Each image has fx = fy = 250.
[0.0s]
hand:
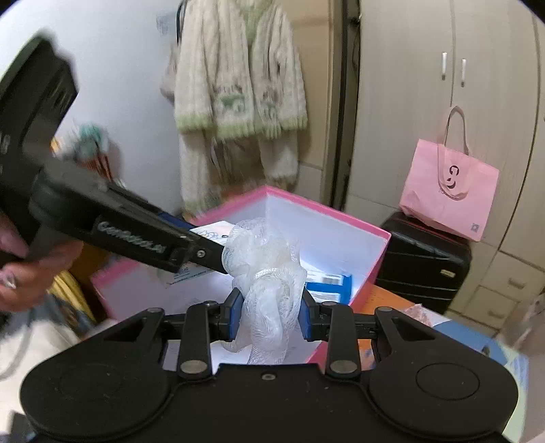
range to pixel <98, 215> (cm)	8.5
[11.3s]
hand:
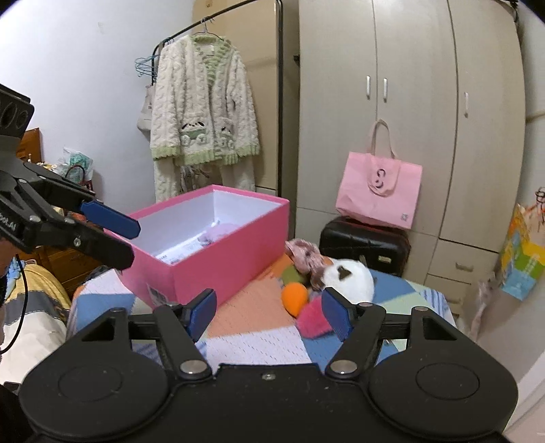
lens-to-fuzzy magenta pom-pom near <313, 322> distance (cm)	30.5
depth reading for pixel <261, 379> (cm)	5.3
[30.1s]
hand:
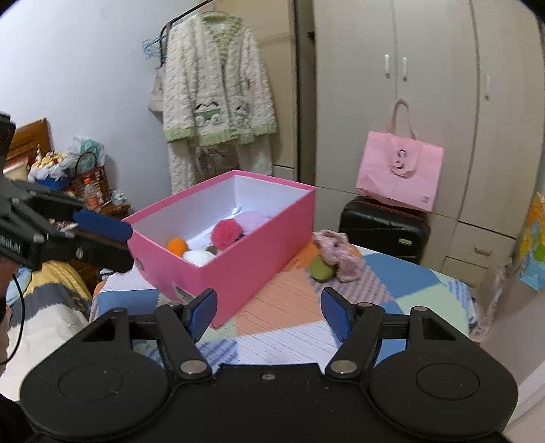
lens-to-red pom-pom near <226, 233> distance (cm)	42.5
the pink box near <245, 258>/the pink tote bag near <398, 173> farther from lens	pink tote bag
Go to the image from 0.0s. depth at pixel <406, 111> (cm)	71.9
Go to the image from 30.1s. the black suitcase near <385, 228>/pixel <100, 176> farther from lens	pixel <100, 176>
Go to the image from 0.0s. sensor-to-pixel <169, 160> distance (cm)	140.7
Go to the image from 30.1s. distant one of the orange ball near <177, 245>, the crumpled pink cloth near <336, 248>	orange ball
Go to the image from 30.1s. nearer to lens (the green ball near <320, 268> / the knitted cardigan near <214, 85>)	green ball
